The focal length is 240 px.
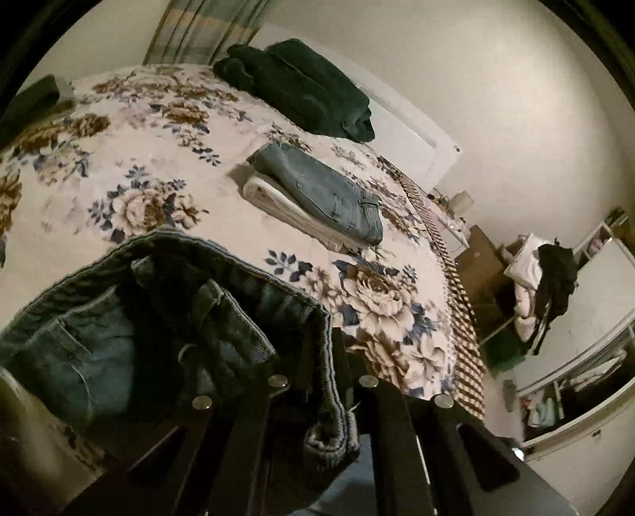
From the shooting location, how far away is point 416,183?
1716mm

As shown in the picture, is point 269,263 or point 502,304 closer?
point 269,263

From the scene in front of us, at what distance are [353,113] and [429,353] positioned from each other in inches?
52.77

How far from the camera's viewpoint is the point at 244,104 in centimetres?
83.0

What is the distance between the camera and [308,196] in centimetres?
49.4

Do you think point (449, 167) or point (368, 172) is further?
point (449, 167)

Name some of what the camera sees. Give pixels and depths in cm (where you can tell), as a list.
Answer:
- white cloth (285, 210): 50.1 cm
- cream floral bedspread (131, 131)

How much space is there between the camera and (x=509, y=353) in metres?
1.69

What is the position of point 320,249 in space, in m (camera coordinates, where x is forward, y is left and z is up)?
(0.530, -0.002, 0.044)

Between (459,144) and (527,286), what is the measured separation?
121.2 cm

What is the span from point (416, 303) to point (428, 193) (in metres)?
1.48

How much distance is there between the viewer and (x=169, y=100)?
563mm

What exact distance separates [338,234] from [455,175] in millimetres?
1721

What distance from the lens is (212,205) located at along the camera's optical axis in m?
0.43

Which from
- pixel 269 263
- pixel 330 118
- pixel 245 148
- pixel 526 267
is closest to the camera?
pixel 269 263

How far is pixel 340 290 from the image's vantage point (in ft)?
1.60

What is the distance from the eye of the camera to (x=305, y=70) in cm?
98.6

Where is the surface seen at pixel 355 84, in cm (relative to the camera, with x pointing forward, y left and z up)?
(136.1, -25.4, 132.6)
